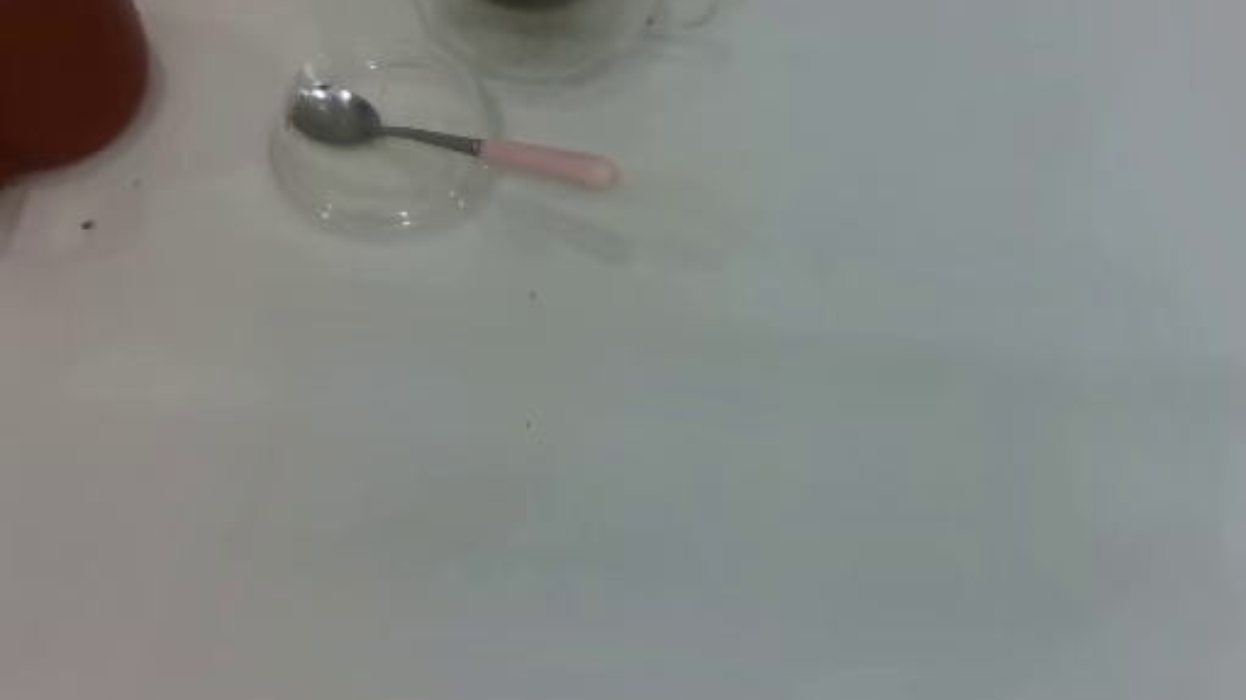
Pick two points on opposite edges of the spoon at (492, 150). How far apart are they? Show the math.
Physical span ≈ 12.7 cm
Endpoints: (294, 107), (615, 178)
Span in pixels = √((615 - 294)² + (178 - 107)²) = 329 px
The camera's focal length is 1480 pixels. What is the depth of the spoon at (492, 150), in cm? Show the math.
Distance = focal length · physical span / span in pixels = 1480 · 12.7 / 329 = 57.1 cm
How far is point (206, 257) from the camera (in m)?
0.548
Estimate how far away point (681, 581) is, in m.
0.496
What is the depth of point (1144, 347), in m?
0.550
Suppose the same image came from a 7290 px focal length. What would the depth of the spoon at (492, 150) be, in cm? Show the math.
Distance = focal length · physical span / span in pixels = 7290 · 12.7 / 329 = 281.4 cm
